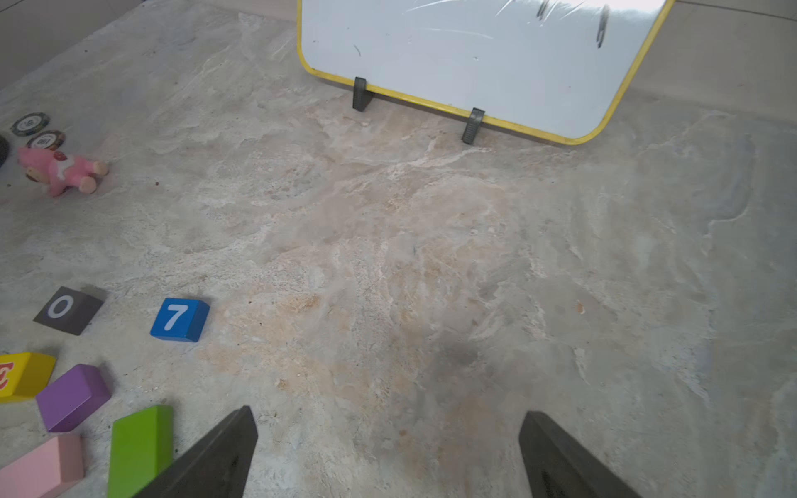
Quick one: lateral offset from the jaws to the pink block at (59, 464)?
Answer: 21.7 cm to the left.
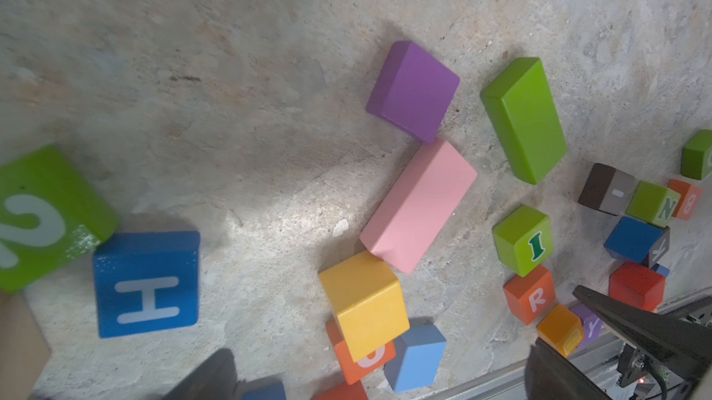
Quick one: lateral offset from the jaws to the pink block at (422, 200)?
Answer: 1.8 cm to the right.
